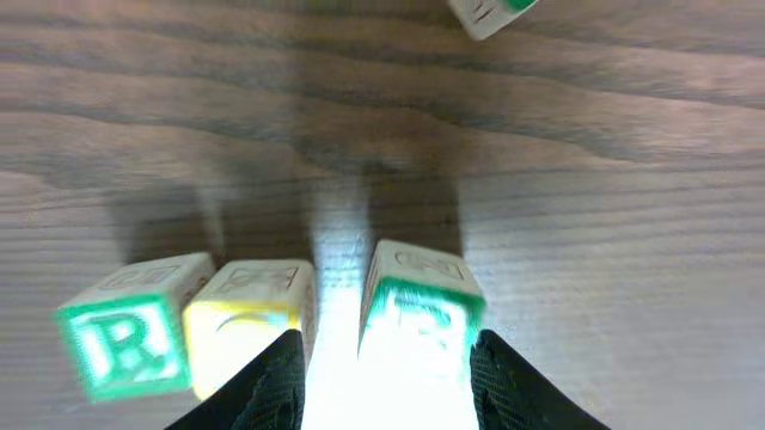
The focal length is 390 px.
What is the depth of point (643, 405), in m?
0.152
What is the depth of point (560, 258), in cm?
13.5
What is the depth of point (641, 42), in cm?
11.7
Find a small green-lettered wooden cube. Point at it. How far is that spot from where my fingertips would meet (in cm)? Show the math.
Where the fingertips would meet: at (381, 352), depth ≈ 9.5 cm
Small green-lettered wooden cube: at (423, 303), depth ≈ 10.4 cm
Ahead = object depth - fingertip depth = 10.4 - 9.5 = 0.9 cm
Right of the fingertips ≈ 1.1 cm
Down from the fingertips ≈ -1.0 cm
Total distance = sqrt(ahead^2 + right^2 + down^2) = sqrt(0.9^2 + 1.1^2 + (-1.0)^2) = 1.7 cm
